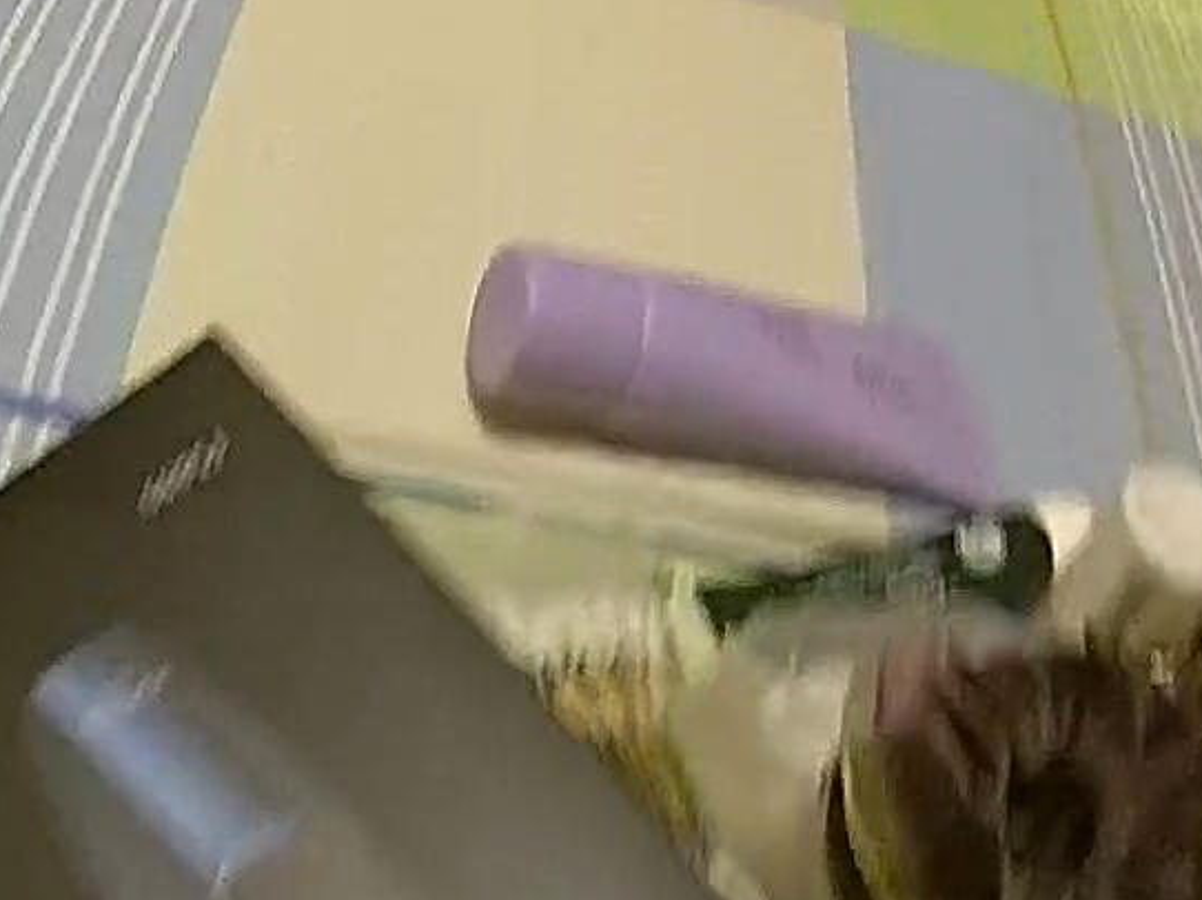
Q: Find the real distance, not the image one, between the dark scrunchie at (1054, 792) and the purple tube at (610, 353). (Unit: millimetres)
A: 114
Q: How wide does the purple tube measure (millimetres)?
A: 31
